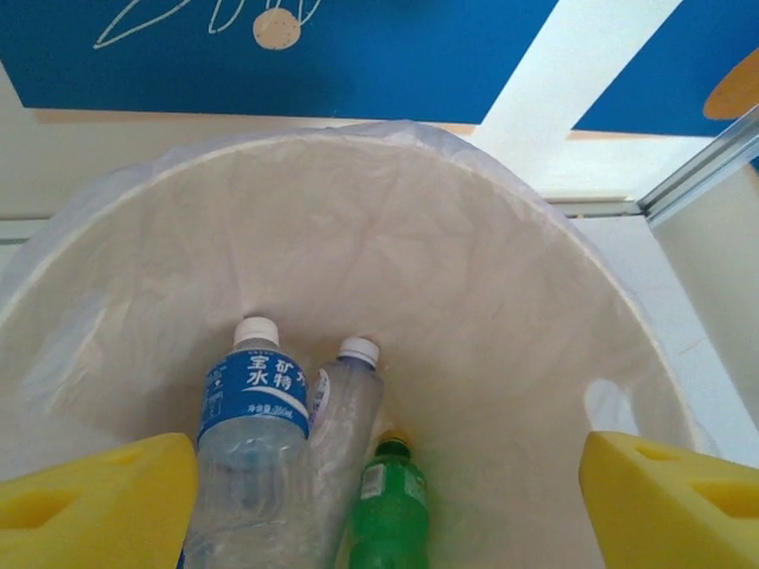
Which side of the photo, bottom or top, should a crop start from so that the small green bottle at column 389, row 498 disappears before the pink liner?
bottom

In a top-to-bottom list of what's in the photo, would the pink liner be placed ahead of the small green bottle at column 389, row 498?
yes

